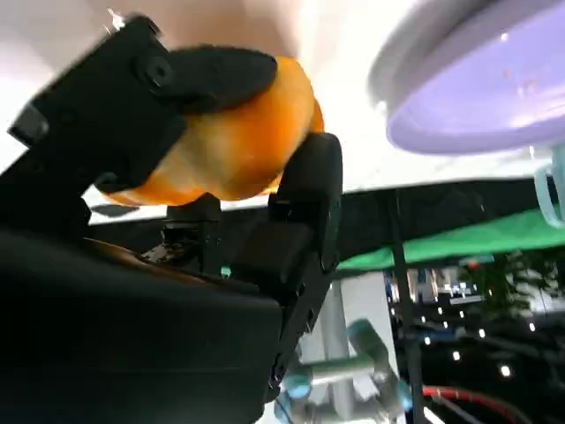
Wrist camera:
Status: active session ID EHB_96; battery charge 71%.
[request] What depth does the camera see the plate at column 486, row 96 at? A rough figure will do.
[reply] Roughly 224 millimeters
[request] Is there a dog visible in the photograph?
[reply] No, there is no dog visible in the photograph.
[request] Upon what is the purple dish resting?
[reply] A white surface
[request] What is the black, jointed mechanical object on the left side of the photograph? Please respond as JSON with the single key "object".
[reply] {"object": "robot gripper"}
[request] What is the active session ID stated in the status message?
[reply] EHB_96
